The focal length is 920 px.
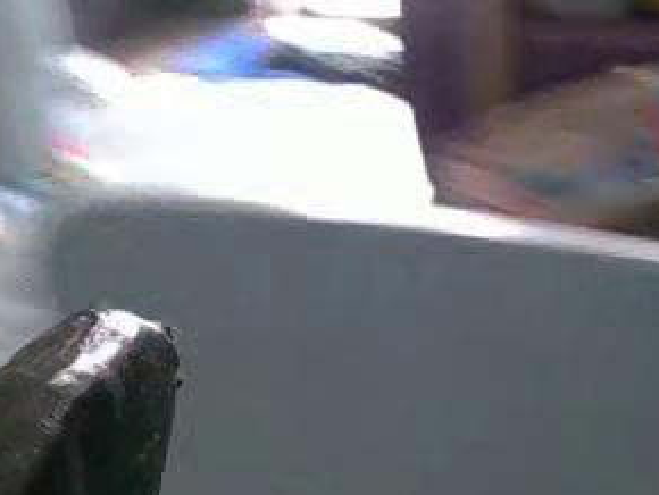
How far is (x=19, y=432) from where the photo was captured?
0.074 m

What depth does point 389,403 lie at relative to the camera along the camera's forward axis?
43.2 centimetres

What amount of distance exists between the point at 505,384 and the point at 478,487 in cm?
5.5

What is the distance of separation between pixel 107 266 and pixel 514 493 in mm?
225

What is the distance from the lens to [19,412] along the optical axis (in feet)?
0.254

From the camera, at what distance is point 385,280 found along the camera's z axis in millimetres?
418

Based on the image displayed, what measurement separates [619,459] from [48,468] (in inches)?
14.57

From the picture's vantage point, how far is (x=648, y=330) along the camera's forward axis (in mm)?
382

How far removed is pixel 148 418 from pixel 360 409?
35.0 centimetres

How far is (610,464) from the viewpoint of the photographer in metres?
0.403

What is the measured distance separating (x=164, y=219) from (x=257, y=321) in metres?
0.065

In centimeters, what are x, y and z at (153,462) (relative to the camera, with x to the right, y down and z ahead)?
(-1.8, 2.2, 9.8)

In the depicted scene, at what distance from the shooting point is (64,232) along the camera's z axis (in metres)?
0.468

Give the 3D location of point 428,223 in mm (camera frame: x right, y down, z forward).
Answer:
(45, -10, 410)

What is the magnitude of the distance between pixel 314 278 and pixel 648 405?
16.0 centimetres

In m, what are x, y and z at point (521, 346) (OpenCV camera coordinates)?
(0.086, 0.044, 0.403)

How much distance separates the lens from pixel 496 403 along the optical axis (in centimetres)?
41.4

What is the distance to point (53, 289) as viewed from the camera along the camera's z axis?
1.570ft
